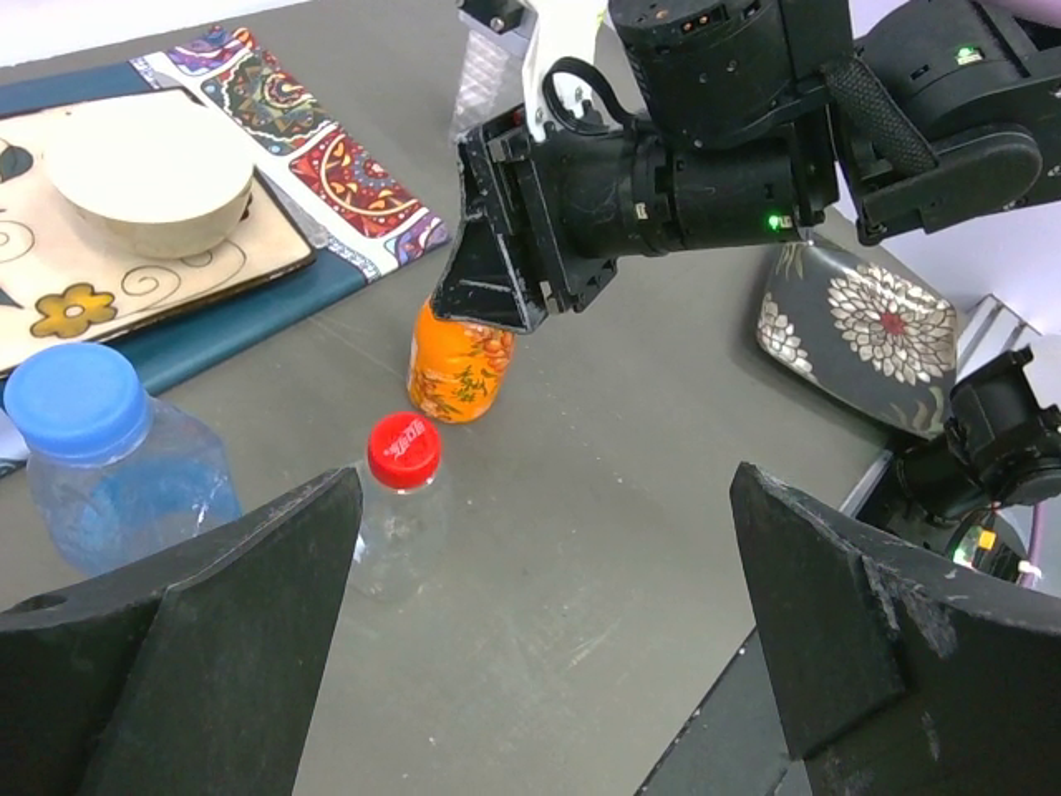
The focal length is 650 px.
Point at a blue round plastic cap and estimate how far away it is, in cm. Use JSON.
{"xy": [75, 403], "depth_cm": 17.6}
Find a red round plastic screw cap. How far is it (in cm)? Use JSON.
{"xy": [402, 450], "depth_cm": 26.2}
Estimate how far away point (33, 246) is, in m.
0.424
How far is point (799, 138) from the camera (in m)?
0.241
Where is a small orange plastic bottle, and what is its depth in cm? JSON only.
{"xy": [460, 370], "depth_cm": 40.2}
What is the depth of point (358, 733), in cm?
34.6
